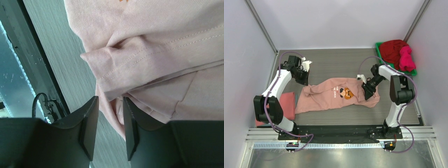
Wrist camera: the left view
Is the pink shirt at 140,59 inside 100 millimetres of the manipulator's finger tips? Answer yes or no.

Yes

